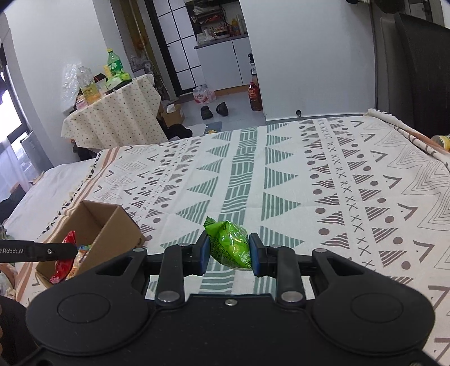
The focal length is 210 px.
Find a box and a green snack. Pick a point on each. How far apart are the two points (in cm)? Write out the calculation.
Box: at (174, 117), depth ≈ 209.9 cm
Green snack: at (230, 249), depth ≈ 12.5 cm
Gap in the image plane ≈ 96.6 cm
Depth gap = 209.9 − 12.5 = 197.4 cm
Straight-line distance = √(gap in the image plane² + depth gap²) = √(96.6² + 197.4²) = 219.8 cm
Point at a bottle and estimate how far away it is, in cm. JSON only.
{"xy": [86, 82], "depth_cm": 74.8}
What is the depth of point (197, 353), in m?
0.04
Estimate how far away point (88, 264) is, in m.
0.25
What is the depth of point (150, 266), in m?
0.09
